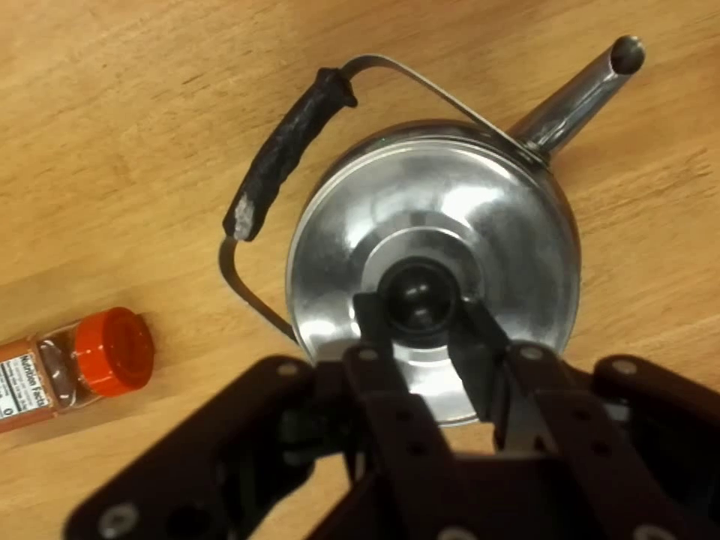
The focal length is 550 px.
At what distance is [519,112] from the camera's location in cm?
26.2

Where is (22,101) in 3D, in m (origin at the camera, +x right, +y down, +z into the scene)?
(-0.180, -0.090, 0.284)

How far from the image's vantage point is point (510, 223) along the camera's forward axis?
0.17 metres

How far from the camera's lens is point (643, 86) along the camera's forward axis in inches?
10.09

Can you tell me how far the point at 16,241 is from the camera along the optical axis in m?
0.29

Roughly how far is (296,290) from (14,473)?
0.810ft

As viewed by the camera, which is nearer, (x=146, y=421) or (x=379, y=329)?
(x=379, y=329)

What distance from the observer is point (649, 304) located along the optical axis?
0.881ft

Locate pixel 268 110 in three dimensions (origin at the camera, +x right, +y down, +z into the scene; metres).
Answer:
(-0.046, -0.080, 0.273)

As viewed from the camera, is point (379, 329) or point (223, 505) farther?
point (379, 329)

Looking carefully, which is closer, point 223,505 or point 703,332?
point 223,505

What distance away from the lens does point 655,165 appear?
0.854 ft

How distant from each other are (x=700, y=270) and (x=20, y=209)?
0.35 meters

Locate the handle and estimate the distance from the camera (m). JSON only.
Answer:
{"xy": [286, 153], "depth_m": 0.212}

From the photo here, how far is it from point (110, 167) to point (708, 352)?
31.0 centimetres

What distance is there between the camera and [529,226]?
0.17 meters

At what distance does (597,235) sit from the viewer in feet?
0.88

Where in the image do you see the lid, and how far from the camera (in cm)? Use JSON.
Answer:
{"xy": [421, 225], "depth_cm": 17.5}

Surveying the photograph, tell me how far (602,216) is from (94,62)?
0.26m
